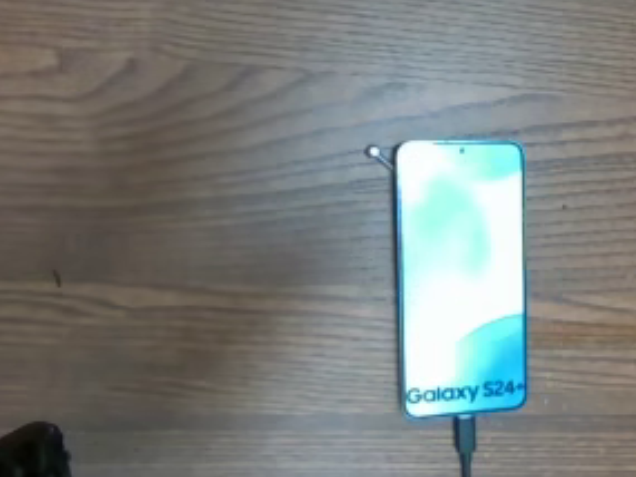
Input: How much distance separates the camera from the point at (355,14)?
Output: Roughly 40.6 cm.
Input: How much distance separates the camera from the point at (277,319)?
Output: Roughly 41.5 cm.
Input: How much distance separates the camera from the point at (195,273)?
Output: Roughly 41.0 cm.
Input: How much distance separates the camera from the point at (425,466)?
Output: Roughly 42.5 cm.
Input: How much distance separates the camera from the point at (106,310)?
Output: Roughly 40.9 cm.
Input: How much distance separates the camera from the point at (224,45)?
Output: Roughly 40.3 cm.
